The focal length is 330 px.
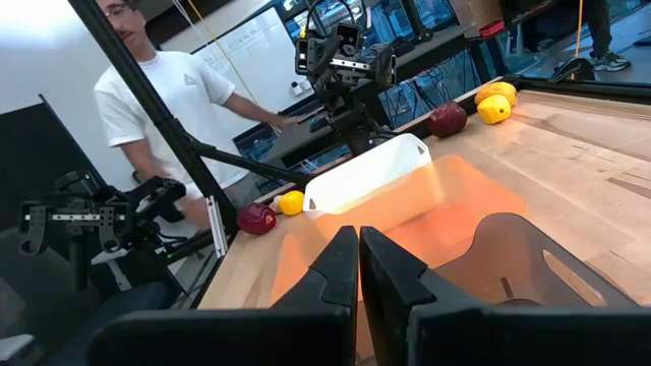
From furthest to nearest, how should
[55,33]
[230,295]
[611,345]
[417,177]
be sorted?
1. [55,33]
2. [230,295]
3. [417,177]
4. [611,345]

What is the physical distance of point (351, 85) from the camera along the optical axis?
1.954ft

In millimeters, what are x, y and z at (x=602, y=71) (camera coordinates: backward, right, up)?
(-2681, 2203, 925)

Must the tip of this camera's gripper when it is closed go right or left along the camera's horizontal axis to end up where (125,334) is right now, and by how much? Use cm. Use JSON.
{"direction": "left", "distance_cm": 3.3}

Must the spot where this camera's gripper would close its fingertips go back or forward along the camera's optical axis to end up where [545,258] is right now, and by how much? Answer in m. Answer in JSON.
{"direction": "forward", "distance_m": 0.149}

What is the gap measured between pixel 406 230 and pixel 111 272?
190.7cm

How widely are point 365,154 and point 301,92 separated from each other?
9.676 feet

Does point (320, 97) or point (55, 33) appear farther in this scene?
point (55, 33)

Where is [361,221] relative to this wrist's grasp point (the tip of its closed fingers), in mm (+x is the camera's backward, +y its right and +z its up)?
(-350, 28, -32)

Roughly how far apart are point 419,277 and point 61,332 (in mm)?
2086

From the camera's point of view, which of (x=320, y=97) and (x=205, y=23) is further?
(x=205, y=23)

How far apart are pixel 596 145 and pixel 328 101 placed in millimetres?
453

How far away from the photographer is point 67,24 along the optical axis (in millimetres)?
2563

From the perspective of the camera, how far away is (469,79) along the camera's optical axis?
281.2 cm

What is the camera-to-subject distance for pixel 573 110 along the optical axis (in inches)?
20.29

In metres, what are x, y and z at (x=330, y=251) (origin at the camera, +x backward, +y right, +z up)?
(-0.084, -0.001, -0.017)

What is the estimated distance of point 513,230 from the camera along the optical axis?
0.820 feet

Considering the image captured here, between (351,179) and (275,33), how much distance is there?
301.9cm

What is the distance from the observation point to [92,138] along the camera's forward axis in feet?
8.054

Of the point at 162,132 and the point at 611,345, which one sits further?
the point at 162,132

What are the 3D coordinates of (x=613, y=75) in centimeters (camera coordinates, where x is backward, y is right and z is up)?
(-251.7, 215.3, 83.6)

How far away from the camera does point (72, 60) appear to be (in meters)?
2.508

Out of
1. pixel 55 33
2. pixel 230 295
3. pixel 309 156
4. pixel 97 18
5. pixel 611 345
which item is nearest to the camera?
pixel 611 345

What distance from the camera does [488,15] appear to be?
7.000 feet

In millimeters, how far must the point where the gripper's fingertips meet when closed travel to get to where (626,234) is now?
295

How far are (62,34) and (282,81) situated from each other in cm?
176.1

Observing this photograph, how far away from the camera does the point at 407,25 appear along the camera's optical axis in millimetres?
1406
